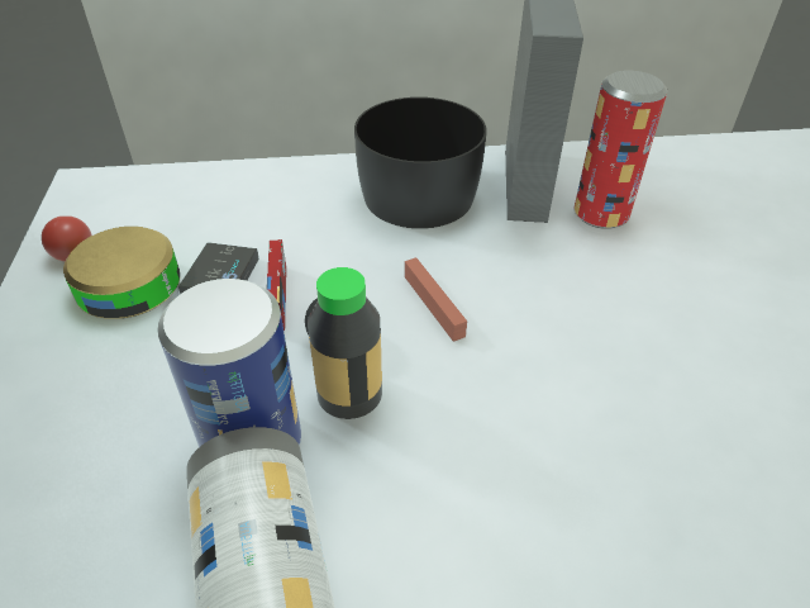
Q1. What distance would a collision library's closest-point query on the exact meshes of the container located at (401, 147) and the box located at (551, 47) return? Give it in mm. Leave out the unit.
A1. 27

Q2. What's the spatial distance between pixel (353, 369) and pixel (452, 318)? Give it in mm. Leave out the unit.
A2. 112

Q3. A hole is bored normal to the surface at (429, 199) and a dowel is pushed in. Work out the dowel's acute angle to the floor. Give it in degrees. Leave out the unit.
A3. 4

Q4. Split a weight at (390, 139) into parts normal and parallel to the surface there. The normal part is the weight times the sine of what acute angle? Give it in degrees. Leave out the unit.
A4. 5

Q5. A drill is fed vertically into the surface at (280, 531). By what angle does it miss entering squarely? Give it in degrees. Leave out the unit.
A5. 26

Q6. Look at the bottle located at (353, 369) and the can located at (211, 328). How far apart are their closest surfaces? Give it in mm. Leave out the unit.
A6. 20

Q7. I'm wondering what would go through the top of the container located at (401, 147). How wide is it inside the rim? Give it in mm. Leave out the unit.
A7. 118

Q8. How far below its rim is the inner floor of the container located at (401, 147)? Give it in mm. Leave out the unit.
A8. 71

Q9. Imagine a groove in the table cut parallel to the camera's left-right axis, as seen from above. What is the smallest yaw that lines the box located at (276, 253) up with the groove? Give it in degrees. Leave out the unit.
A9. 83

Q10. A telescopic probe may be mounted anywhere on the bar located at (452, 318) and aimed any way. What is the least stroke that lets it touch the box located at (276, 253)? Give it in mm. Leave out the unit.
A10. 101

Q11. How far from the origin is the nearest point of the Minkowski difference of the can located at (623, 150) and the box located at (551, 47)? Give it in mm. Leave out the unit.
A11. 26

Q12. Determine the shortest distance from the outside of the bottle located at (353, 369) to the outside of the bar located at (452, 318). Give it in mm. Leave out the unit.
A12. 69

